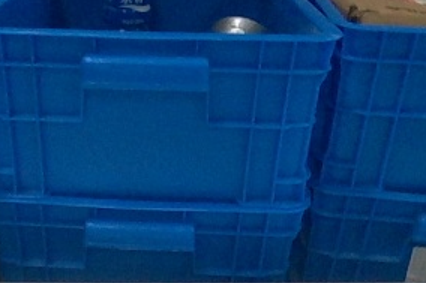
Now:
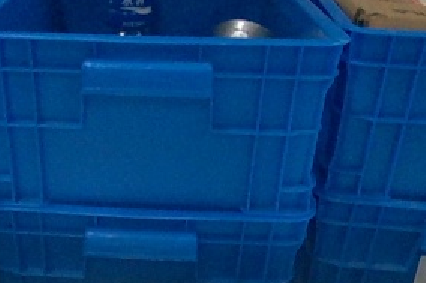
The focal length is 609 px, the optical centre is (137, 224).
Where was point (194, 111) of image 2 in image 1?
[191, 105]
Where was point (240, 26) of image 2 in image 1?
[237, 22]
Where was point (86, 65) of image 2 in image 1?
[85, 60]
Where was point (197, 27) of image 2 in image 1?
[195, 24]
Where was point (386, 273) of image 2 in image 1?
[379, 264]
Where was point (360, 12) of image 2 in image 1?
[353, 9]
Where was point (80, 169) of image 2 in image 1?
[80, 162]
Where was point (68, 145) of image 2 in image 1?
[68, 139]
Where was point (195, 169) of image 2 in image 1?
[192, 162]
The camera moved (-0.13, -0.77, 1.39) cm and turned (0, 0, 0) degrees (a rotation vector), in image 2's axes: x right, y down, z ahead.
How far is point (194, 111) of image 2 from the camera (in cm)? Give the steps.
In image 1: (191, 105)
Lens distortion: small
Without the rotation = (191, 105) rotated by (0, 0, 0) degrees = (191, 105)
Shift in y = 105 - 111 = -6 px, too small to triangulate
Depth by eye ≈ 49.5 cm
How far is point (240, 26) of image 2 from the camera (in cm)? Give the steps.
In image 1: (237, 22)
Lens distortion: small
Without the rotation = (237, 22) rotated by (0, 0, 0) degrees = (237, 22)
Shift in y = 22 - 26 = -4 px, too small to triangulate
Depth by eye ≈ 65.5 cm
